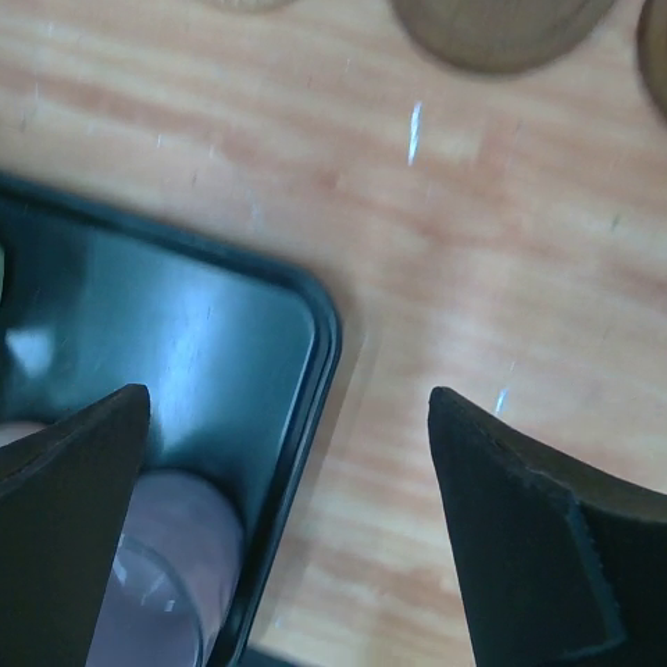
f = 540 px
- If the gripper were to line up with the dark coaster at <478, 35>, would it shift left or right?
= right
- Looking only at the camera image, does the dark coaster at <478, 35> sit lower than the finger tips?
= no
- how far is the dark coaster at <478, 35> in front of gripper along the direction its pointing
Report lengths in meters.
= 0.186
